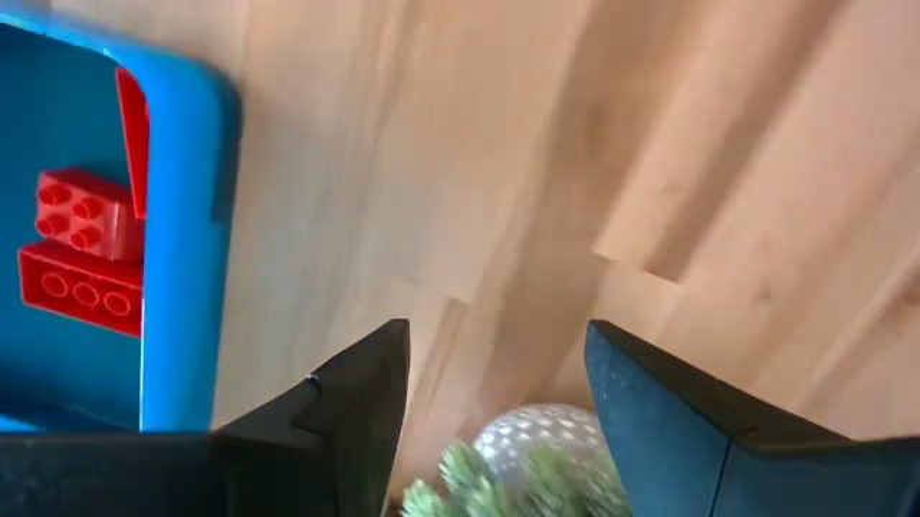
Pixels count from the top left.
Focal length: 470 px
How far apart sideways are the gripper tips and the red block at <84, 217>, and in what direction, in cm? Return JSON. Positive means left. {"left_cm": 18.8}
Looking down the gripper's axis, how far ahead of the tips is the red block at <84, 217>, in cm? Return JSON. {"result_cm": 11.2}
